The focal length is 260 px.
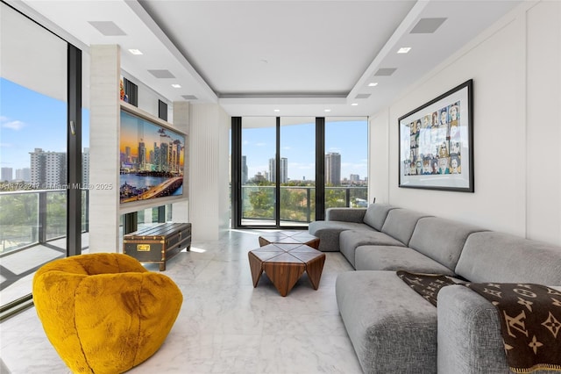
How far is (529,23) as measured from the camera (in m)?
2.10

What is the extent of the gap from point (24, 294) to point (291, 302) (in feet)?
8.80

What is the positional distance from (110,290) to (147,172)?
2515mm

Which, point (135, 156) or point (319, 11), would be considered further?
point (135, 156)

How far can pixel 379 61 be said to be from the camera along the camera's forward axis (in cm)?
329

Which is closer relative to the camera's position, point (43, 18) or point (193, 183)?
point (43, 18)

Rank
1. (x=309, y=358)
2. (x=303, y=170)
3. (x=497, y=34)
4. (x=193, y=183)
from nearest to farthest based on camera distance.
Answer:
(x=309, y=358), (x=497, y=34), (x=193, y=183), (x=303, y=170)

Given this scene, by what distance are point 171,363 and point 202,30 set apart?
322 centimetres

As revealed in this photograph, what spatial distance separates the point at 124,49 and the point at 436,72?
3.93 m

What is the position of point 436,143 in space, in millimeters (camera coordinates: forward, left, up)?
(3371, -2028, 565)

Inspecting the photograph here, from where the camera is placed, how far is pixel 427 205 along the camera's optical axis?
3.69 meters

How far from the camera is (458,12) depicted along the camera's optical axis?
7.48ft

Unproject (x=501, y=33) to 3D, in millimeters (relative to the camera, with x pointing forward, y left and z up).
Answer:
(2381, -2037, 1408)

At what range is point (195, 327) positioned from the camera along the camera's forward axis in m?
2.11

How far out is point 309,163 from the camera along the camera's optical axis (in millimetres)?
6410

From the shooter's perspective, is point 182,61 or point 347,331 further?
point 182,61

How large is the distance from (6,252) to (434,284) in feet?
13.0

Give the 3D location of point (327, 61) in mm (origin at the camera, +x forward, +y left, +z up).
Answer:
(3744, -679, 1808)

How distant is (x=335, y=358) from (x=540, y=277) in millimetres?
1393

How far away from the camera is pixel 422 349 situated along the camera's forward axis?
145cm

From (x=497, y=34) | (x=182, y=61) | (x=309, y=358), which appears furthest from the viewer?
(x=182, y=61)

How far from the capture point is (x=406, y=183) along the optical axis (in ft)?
14.0

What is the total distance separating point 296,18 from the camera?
2.72 metres
